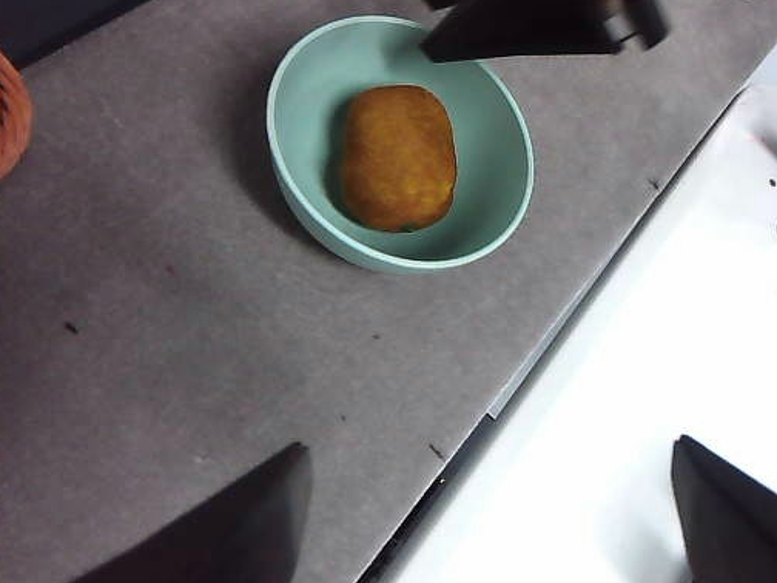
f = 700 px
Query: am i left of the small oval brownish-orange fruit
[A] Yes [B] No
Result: B
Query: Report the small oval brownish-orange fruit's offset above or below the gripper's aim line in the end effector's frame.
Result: 17 millimeters up
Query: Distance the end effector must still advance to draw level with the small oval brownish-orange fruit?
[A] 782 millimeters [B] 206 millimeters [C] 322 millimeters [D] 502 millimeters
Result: B
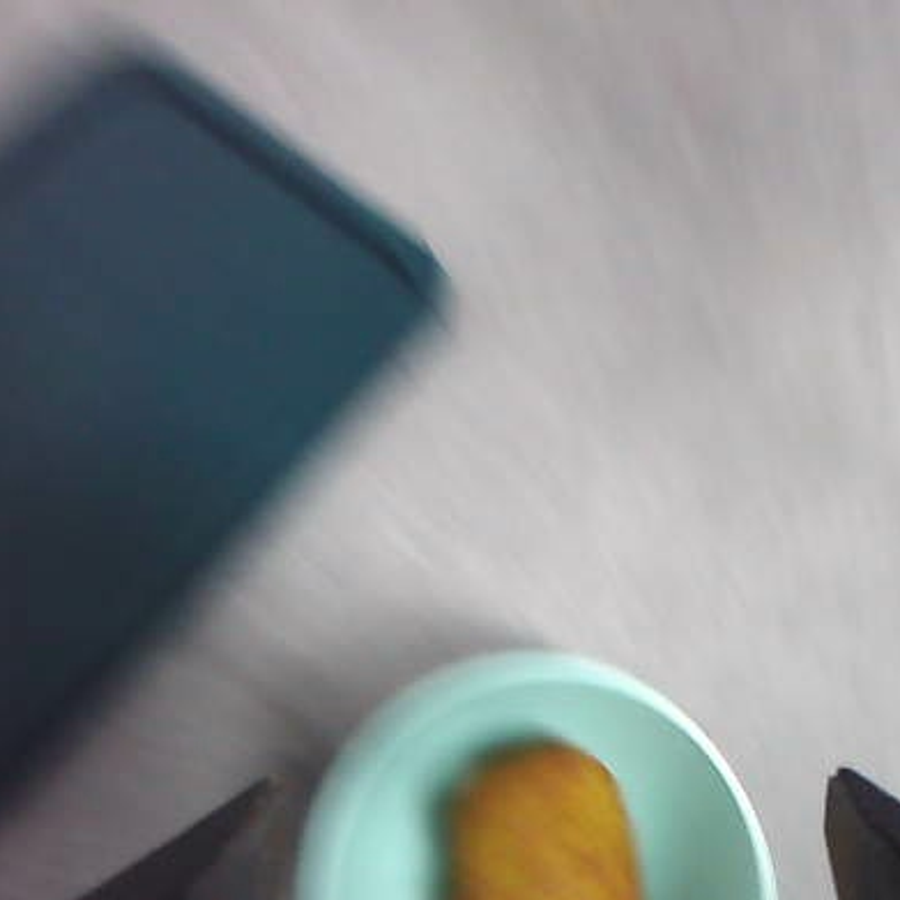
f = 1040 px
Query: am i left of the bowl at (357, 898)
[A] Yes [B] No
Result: B
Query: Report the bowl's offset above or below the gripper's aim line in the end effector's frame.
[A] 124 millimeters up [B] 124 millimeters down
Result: B
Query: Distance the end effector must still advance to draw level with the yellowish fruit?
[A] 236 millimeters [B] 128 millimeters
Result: B
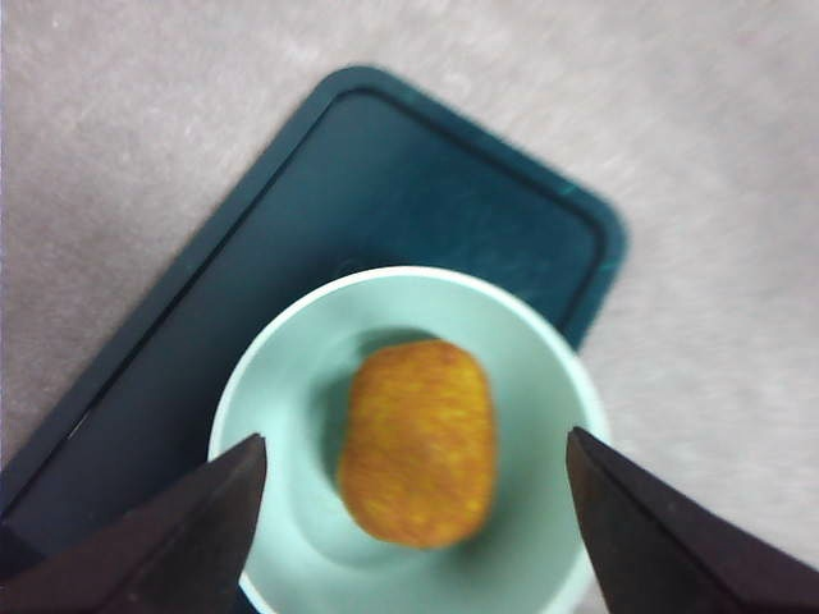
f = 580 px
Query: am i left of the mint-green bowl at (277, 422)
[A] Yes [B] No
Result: B
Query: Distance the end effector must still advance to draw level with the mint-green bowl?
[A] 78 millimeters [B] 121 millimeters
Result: A
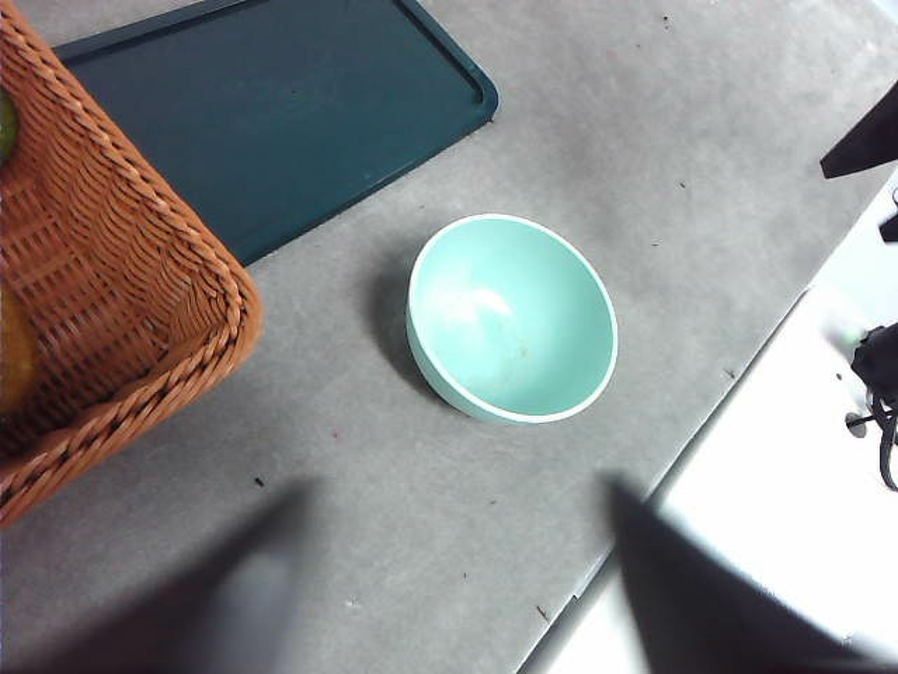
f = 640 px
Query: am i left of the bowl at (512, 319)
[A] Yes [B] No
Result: A
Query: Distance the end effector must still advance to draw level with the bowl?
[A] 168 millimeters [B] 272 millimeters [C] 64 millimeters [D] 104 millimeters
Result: B
